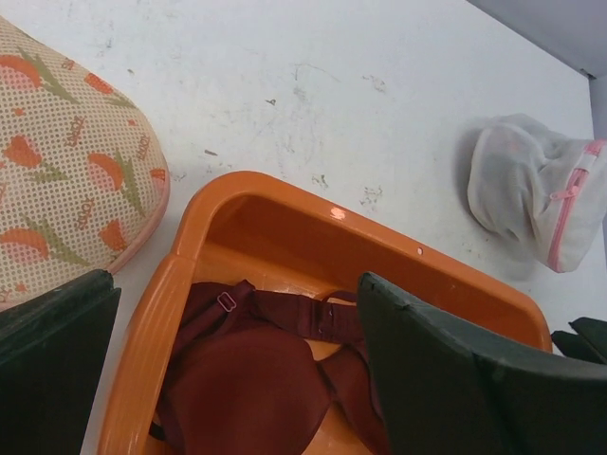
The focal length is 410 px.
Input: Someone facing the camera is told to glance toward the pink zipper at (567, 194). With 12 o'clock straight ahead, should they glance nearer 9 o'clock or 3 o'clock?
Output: 9 o'clock
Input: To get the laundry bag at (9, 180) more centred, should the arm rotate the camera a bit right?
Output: no
